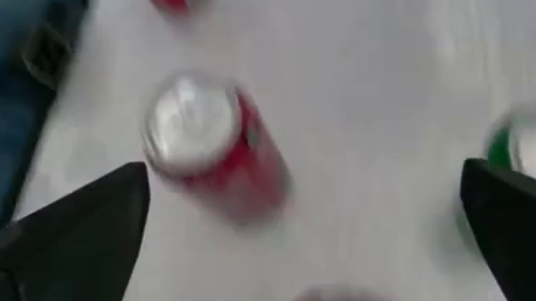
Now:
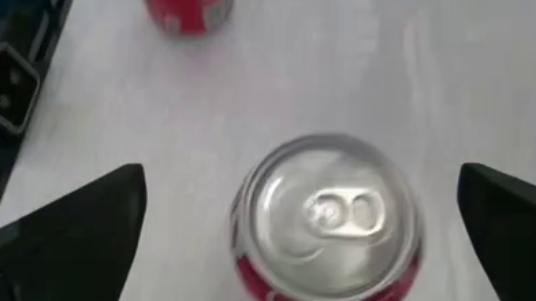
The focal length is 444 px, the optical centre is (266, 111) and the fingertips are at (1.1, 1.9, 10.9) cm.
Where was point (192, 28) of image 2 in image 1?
[177, 4]
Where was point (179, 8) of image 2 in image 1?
out of view
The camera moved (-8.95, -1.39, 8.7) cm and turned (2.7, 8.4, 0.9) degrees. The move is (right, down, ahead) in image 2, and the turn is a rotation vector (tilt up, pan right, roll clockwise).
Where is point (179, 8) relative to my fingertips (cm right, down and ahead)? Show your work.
Match in image 1: out of view, so can't triangulate
Depth by eye ≈ 29.6 cm
Right of the camera = (x - centre x) * depth / focal length = (179 - 266) * 29.6 / 444 = -5.8 cm
Down from the camera = (y - centre y) * depth / focal length = (8 - 111) * 29.6 / 444 = -6.9 cm
From the fingertips = (right, down, depth) - fingertips = (-5.8, -6.9, 29.6) - (1.1, 1.9, 10.9) = (-6.9, -8.8, 18.7) cm
If I closed now, would that point be between the fingertips? no
